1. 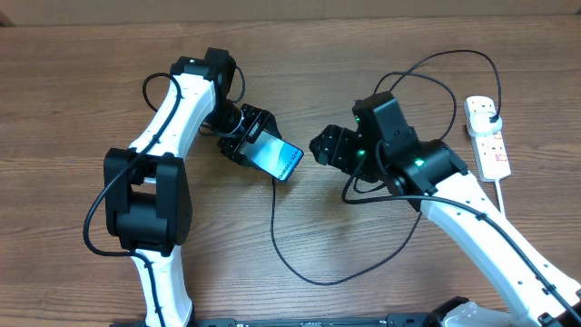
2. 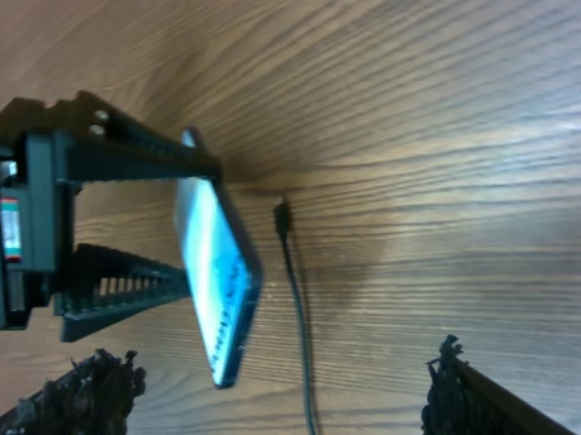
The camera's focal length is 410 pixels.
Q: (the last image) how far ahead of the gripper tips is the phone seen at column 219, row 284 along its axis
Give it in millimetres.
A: 94 mm
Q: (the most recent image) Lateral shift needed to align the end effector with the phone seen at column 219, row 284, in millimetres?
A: Left by 31 mm
